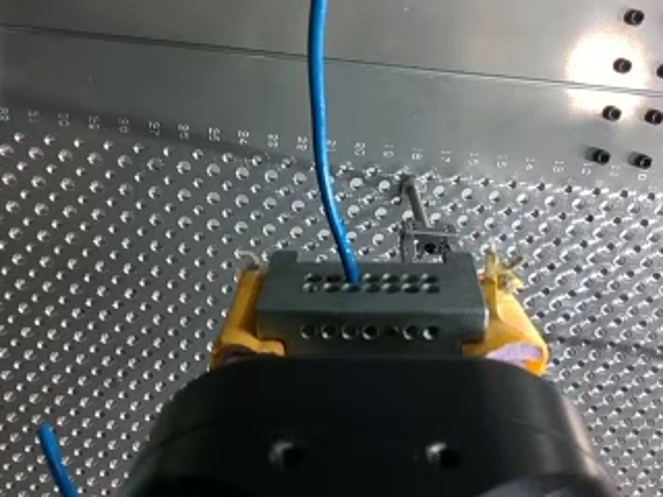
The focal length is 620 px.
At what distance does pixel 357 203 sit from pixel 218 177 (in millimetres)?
104

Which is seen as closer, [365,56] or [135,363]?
[365,56]

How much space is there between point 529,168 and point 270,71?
0.205 metres

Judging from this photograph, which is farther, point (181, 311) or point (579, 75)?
point (181, 311)

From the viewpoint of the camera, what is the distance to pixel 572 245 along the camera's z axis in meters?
0.493

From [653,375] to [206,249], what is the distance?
0.400m

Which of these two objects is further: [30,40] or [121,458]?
[121,458]

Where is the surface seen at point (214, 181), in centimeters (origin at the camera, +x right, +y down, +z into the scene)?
(-8.5, -4.9, 46.6)

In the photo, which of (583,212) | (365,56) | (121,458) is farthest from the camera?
(121,458)

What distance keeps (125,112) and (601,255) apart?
0.381 metres

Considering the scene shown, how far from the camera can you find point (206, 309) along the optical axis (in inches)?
19.79

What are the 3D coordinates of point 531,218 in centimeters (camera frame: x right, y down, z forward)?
(15.8, -2.4, 48.4)

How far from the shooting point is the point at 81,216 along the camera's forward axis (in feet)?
1.579

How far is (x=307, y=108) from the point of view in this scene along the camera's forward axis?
1.479ft

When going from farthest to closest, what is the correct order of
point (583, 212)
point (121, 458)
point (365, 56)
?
point (121, 458) > point (583, 212) > point (365, 56)

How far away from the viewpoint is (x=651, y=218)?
0.481 meters

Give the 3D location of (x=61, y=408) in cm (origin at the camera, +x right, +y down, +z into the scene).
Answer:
(-22.8, 13.6, 54.2)

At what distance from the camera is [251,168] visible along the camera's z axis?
0.461 meters

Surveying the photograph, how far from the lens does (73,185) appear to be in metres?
0.473

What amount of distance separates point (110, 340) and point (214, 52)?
24.4 centimetres

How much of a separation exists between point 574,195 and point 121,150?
1.119 ft

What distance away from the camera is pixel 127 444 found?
0.556 meters

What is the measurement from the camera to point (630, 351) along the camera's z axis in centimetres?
52.8
